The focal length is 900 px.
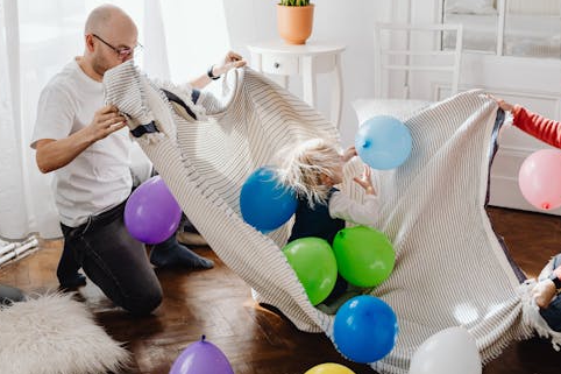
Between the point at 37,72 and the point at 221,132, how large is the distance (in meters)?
0.89

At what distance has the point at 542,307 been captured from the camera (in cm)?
256

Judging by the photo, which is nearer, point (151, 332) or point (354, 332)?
point (354, 332)

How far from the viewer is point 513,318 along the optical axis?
260 centimetres

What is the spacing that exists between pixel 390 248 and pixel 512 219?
1517 millimetres

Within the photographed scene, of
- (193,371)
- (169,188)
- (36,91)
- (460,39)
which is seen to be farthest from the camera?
(460,39)

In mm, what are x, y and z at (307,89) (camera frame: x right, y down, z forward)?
(124, -443, 4085)

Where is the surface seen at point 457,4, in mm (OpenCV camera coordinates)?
(836, -860, 4230)

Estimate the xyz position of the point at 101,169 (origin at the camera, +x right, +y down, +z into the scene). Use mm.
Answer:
(-627, -61, 3175)

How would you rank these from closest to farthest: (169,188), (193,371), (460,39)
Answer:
(193,371) → (169,188) → (460,39)

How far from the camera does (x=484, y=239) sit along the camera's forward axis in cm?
281

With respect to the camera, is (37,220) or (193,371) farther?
(37,220)

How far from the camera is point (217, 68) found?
3.14 m

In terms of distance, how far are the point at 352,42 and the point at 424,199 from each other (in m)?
1.87

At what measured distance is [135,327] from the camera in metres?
3.04

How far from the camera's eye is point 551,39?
405cm

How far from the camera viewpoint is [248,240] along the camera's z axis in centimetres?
263

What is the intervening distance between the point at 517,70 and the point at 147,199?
1.96m

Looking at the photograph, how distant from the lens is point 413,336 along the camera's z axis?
2.76 m

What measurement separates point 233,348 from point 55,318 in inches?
22.1

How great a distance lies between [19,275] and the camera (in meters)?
3.47

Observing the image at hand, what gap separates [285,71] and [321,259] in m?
1.60
